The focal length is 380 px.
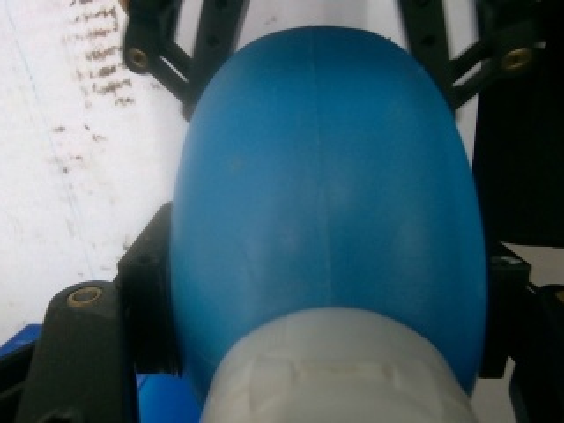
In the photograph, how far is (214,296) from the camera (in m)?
0.068

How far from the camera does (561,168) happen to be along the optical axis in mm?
346

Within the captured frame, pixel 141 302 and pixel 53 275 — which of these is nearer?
pixel 141 302

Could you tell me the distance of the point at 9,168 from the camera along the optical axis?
0.295 metres

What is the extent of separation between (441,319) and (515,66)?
60mm

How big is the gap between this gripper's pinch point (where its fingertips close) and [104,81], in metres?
0.218

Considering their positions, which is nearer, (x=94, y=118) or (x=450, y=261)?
(x=450, y=261)

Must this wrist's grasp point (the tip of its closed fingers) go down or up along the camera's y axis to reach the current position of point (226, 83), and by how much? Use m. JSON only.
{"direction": "up", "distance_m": 0.034}

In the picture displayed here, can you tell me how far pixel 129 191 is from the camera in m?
0.289

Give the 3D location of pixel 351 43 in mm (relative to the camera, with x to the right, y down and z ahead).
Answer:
(14, -35, 80)

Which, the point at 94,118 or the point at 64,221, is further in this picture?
the point at 64,221

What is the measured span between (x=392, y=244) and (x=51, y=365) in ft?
0.188

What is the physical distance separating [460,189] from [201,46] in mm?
66

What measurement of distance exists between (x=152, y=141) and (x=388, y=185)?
0.776ft

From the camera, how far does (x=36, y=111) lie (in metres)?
0.274

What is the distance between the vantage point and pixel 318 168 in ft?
0.225

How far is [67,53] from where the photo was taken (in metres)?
0.256

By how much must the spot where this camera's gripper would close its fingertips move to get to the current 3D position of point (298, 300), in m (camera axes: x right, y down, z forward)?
(-0.003, 0.008, -0.049)

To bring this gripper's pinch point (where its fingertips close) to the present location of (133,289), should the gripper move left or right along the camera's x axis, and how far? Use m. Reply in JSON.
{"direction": "left", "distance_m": 0.036}

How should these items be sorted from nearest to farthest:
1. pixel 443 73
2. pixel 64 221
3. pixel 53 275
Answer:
pixel 443 73 < pixel 64 221 < pixel 53 275

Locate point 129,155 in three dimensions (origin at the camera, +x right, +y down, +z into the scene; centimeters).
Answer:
(-11.3, -4.1, 27.9)

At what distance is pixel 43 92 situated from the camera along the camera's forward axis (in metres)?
0.269

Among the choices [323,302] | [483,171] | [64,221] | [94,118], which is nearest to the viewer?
[323,302]

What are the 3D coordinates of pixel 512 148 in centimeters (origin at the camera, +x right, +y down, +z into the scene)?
(21.4, -5.8, 36.2)

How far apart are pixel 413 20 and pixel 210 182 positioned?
58mm

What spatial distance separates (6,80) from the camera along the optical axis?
0.880ft

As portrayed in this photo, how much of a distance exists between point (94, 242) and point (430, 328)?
0.304 m
